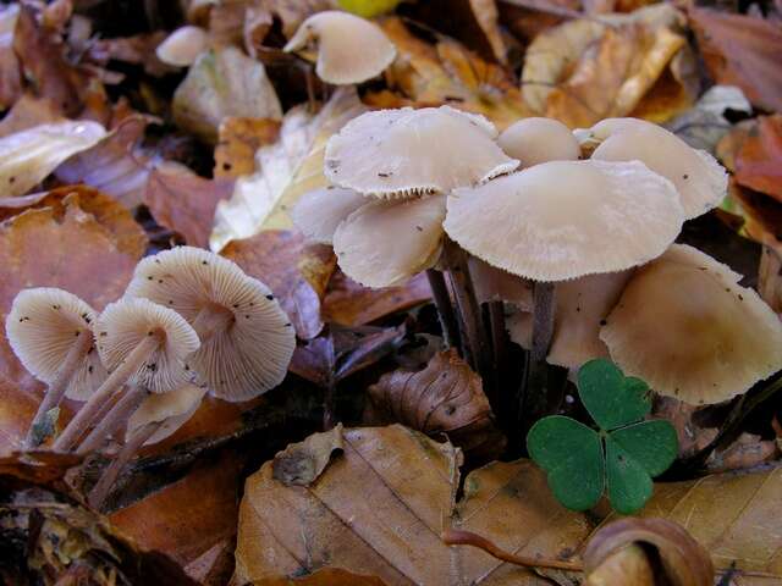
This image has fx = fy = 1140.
3D distance between the white mushroom cap at pixel (x=566, y=217) and the small mushroom at pixel (x=414, y=153) (cm)	3.1
3D distance between the three-leaf clover at pixel (x=605, y=446) and the fallen leaf at pixel (x=439, y=404) (cm)	3.4
3D distance between the thin stick at pixel (x=502, y=553) and pixel (x=541, y=496) (cm)	2.1
3D distance between pixel (x=445, y=171) and pixel (x=638, y=398) (cm)	5.0
distance camera to the fallen leaf at pixel (x=439, y=404) (cm)	21.5
distance from camera to the white mushroom cap at pixel (x=566, y=217) (cm)	17.8
